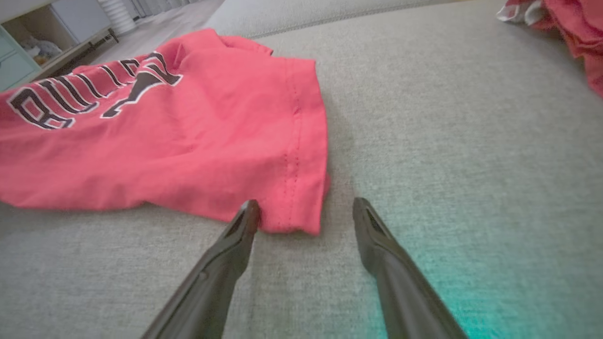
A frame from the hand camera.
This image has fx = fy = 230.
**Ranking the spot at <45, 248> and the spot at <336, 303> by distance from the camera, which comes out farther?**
The spot at <45, 248>

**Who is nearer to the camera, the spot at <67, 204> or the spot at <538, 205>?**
The spot at <538, 205>

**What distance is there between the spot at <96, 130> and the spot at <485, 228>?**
25.7 cm

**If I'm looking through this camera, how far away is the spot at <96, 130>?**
17.9 cm

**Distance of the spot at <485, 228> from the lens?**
8.9 cm

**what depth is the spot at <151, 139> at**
15.3 cm

